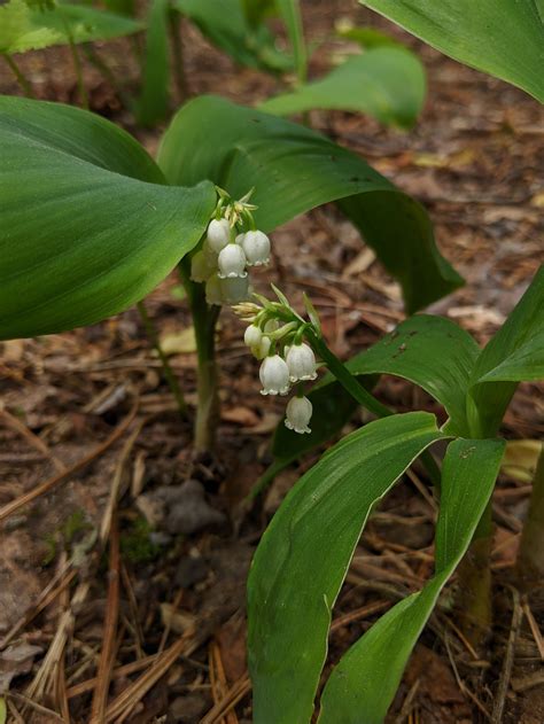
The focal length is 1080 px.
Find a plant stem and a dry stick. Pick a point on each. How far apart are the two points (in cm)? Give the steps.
Plant stem: at (203, 362), depth ≈ 39.1 cm
Dry stick: at (118, 482), depth ≈ 40.7 cm
Offset in the image plane ≈ 5.6 cm
Depth offset = 40.7 − 39.1 = 1.6 cm
Straight-line distance = √(offset in the image plane² + depth offset²) = √(5.6² + 1.6²) = 5.8 cm
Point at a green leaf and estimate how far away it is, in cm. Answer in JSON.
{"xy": [305, 186], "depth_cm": 35.2}
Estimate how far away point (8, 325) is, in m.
0.288
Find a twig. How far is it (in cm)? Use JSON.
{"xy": [163, 359], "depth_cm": 41.6}
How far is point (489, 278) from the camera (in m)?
0.535
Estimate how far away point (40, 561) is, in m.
0.378
